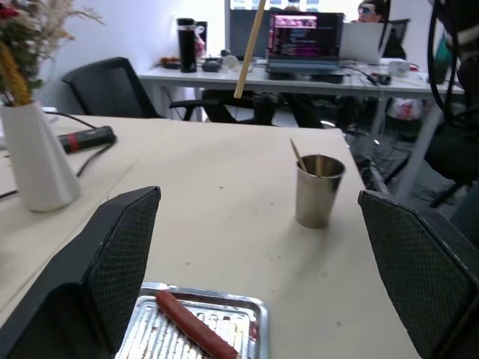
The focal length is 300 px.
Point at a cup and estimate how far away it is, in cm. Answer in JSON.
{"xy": [319, 191], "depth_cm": 36.2}
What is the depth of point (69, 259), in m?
0.061
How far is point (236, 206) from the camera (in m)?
0.430
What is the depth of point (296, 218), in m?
0.400
